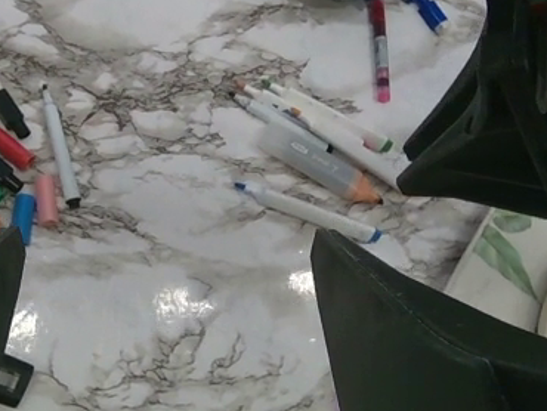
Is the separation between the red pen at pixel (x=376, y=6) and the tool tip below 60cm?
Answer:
Yes
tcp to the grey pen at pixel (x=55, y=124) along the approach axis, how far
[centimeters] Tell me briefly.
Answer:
About 18.5cm along the axis.
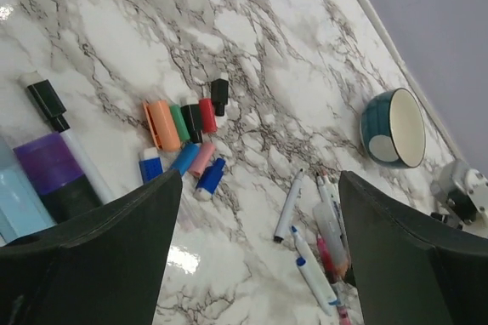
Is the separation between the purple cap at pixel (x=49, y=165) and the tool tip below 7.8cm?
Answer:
No
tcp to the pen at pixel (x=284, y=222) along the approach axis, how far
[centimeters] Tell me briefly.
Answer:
About 7.3cm along the axis.
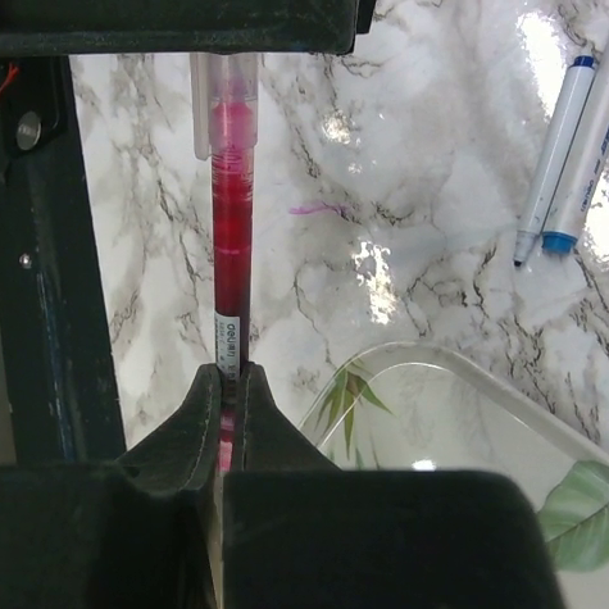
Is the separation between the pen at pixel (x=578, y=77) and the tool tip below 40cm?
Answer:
Yes
